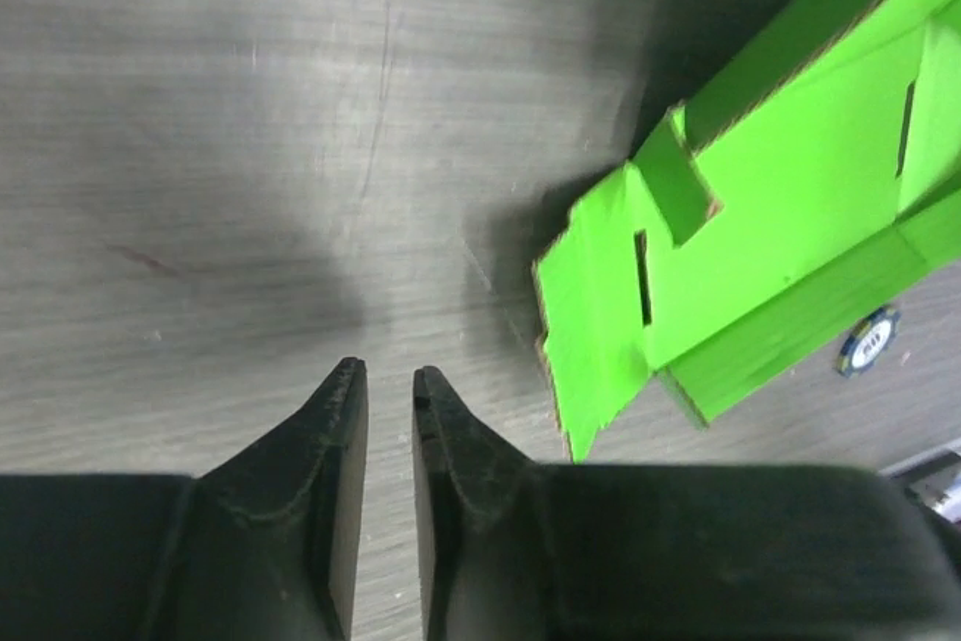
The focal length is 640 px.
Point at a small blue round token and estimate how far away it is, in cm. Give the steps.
Location: (879, 331)
Opposite edges: (840, 373), (895, 308)
Span in the image = √((895 − 840)² + (373 − 308)²) = 85 px
Real span ≈ 4.0 cm
Distance = focal length × real span / span in the image = 640 × 4.0 / 85 = 30.1 cm
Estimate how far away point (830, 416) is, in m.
0.334
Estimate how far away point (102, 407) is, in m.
0.139
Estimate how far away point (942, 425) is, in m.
0.434
